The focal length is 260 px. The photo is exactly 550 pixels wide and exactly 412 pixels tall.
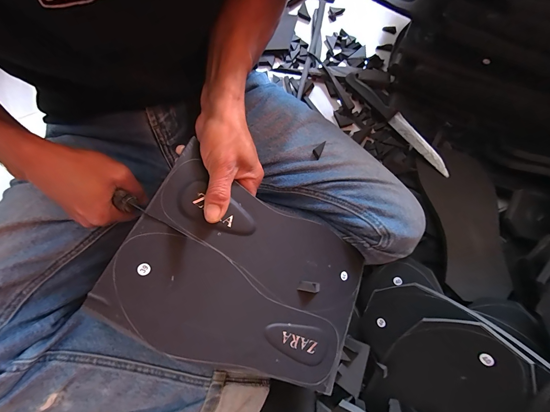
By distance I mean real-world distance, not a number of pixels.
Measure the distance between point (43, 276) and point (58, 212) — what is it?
2.91 inches

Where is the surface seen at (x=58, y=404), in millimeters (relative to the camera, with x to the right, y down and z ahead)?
(-234, 215, 283)

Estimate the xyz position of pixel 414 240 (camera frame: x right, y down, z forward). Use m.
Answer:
(0.171, 0.043, 0.320)

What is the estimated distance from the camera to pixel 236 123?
0.255 m

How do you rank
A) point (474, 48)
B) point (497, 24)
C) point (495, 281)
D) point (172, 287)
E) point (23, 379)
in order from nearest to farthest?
point (172, 287) → point (23, 379) → point (495, 281) → point (497, 24) → point (474, 48)

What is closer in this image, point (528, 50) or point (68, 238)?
point (68, 238)

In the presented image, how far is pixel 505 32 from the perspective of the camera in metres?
0.373

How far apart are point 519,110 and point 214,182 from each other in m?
0.480

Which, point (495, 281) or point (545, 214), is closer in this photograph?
point (495, 281)

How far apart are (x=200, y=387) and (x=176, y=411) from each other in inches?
1.53

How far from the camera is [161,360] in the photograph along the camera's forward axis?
31.7 centimetres

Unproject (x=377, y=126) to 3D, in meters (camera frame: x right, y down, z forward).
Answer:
(0.198, -0.154, 0.503)

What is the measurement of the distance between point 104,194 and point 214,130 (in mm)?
135

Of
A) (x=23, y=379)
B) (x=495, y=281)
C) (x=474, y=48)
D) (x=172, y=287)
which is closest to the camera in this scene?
(x=172, y=287)

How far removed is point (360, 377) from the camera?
323 mm

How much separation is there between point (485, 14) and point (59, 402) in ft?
2.354

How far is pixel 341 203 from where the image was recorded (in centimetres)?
32.5

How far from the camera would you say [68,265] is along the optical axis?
12.42 inches

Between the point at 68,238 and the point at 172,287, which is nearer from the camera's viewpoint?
the point at 172,287

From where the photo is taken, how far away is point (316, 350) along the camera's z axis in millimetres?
290

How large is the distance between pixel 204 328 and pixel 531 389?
28.9cm

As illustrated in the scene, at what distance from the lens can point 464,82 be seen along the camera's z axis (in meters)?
0.426

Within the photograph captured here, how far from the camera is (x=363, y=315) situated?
0.351 meters
